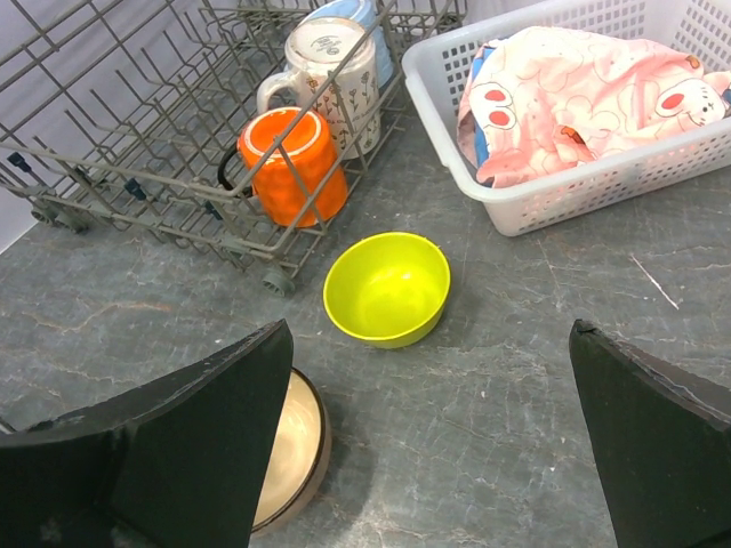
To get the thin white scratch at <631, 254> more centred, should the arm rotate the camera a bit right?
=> yes
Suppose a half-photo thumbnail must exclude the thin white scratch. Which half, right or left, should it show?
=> left
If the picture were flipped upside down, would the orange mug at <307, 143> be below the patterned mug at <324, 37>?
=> no
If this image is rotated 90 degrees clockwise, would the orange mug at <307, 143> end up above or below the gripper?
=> above
